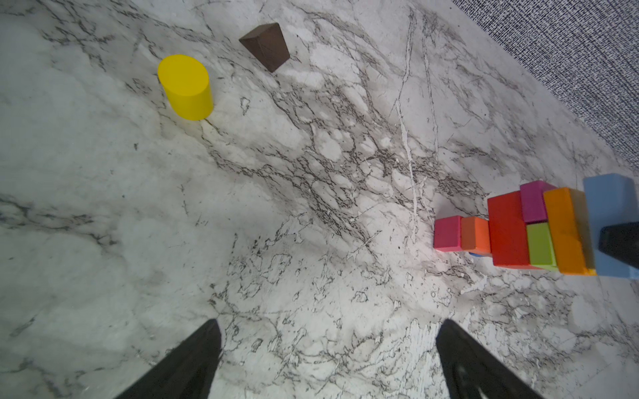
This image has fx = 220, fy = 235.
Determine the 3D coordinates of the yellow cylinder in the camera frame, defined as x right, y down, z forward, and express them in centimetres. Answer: -9.6, -7.1, 15.0
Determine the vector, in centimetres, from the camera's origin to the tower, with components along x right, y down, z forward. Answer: 15.6, 2.0, 19.4
